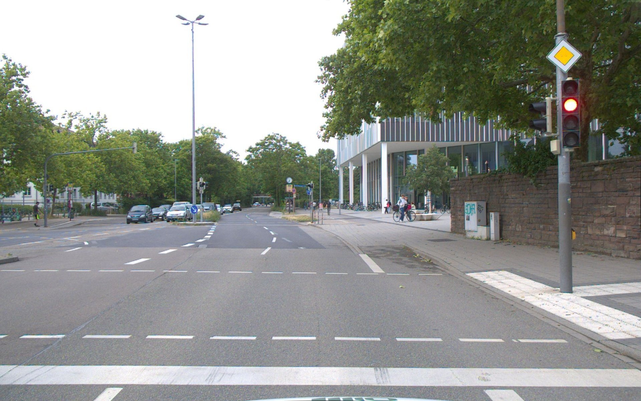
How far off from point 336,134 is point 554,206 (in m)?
9.48

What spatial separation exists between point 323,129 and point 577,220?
358 inches

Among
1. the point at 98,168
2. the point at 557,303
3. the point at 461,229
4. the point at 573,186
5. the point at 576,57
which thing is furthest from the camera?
the point at 98,168

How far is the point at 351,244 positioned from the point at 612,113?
9917 millimetres

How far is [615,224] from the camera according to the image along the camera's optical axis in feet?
43.6

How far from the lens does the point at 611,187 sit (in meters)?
13.4

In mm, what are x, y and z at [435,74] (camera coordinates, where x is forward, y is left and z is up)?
(13500, -2751, 2935)

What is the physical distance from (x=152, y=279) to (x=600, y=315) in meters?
7.78

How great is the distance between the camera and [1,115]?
4135cm

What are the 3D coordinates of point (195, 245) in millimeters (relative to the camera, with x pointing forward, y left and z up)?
(19506, 4726, -1676)

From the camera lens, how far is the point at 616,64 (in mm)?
18381

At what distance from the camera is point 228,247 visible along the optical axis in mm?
19102

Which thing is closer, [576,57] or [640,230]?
[576,57]

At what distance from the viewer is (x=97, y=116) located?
230ft

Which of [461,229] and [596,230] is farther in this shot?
[461,229]

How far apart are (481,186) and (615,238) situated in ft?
25.7

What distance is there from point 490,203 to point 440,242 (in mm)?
2501

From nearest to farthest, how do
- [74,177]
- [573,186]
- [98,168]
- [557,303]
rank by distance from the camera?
[557,303] → [573,186] → [74,177] → [98,168]

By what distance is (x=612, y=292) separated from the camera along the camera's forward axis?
8.76 m

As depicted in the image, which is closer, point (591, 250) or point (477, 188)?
point (591, 250)

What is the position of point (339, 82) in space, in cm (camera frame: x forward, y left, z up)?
(1846, -46, 376)

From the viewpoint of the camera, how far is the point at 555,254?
1388 centimetres

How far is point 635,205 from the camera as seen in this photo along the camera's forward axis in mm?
12592
